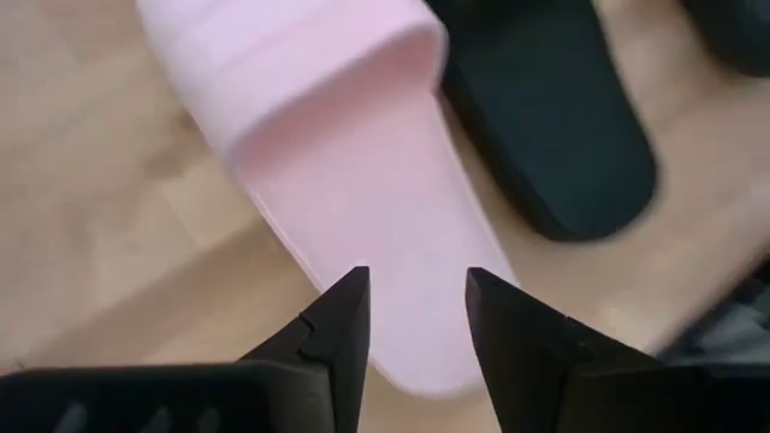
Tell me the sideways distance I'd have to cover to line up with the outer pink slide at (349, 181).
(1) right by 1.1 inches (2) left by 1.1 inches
(2) left by 1.1 inches
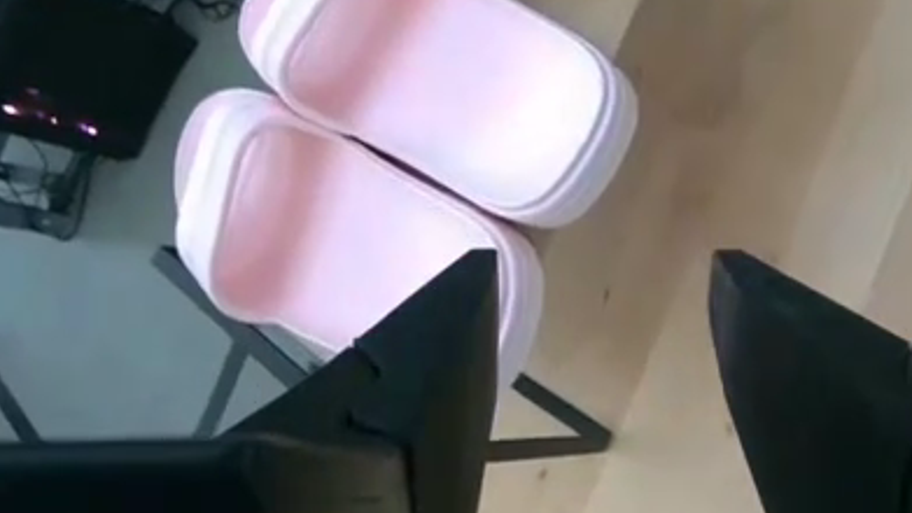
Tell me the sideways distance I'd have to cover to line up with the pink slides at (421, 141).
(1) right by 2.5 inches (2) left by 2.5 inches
(2) left by 2.5 inches
